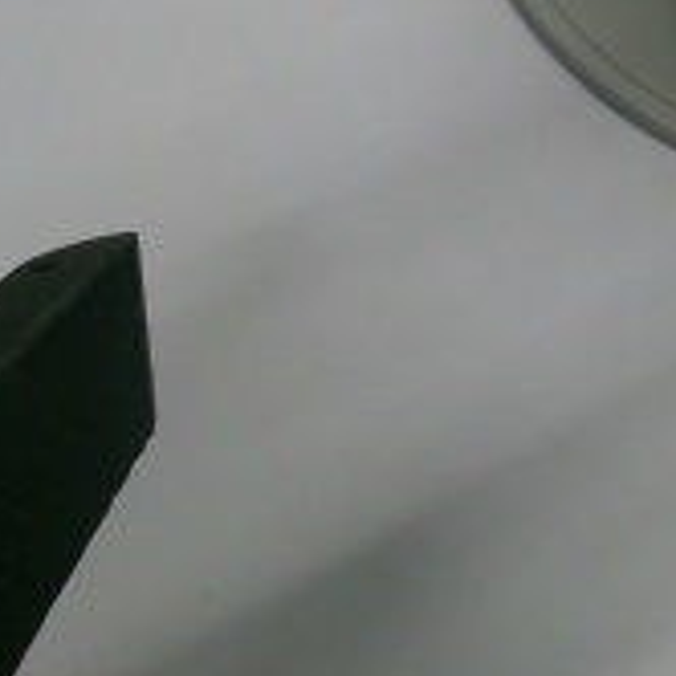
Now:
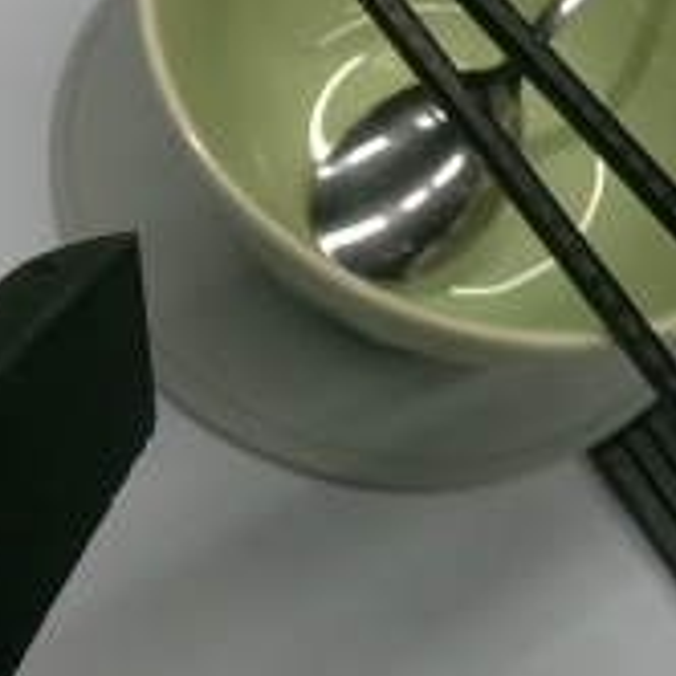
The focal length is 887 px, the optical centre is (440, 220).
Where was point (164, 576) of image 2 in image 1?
[646, 264]
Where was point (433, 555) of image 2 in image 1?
out of view
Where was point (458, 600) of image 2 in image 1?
out of view
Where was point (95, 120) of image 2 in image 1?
out of view
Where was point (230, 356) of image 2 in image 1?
out of view
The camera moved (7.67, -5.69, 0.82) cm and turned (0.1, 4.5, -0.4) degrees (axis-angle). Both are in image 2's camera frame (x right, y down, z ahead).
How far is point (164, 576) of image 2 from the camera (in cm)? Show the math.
In image 1: (646, 264)
Lens distortion: small
With the camera's turn undone = (646, 264) rotated by (-0.1, -4.5, 0.4) degrees = (573, 266)
Parallax in x = 573 - 164 = 409 px
Pixels from centre = 573 - 440 = 133 px
Depth = (focal length * move right - pixels from centre * move ahead) / parallax = (887 * 7.67 - 133 * 0.82) / 409 = (6803.29 - 109.06) / 409 = 6694.23 / 409 = 16.4 cm
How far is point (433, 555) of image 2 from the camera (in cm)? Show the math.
In image 1: out of view, so can't triangulate
Depth ~ 17.3 cm
